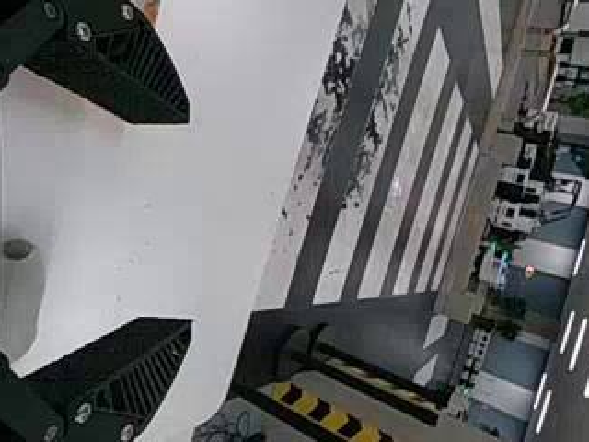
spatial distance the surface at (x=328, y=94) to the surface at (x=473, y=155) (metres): 4.34
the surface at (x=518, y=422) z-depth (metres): 11.53
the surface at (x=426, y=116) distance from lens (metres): 3.30
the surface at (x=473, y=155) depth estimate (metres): 5.57
